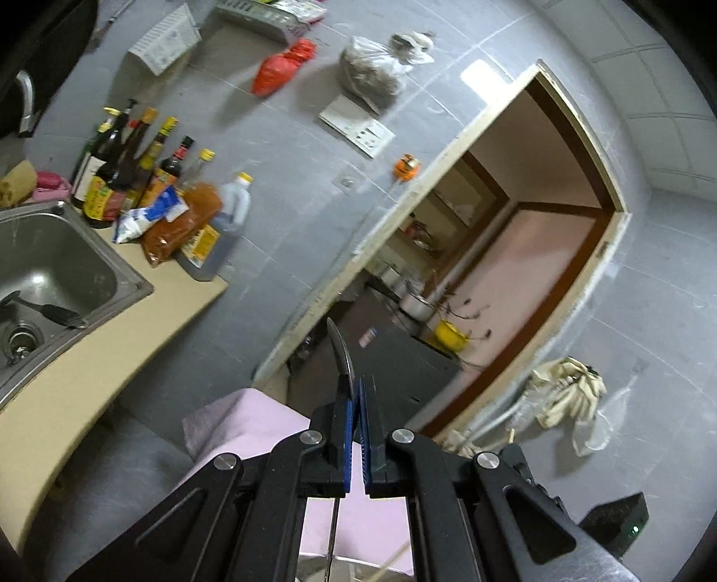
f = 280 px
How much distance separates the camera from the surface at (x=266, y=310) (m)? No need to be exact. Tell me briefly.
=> Close to 0.70 metres.
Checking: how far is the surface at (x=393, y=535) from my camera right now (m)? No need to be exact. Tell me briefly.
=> Roughly 0.34 metres.
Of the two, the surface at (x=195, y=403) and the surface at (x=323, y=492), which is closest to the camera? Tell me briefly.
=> Should be the surface at (x=323, y=492).
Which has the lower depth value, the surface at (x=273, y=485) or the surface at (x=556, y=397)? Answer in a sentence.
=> The surface at (x=273, y=485) is closer.
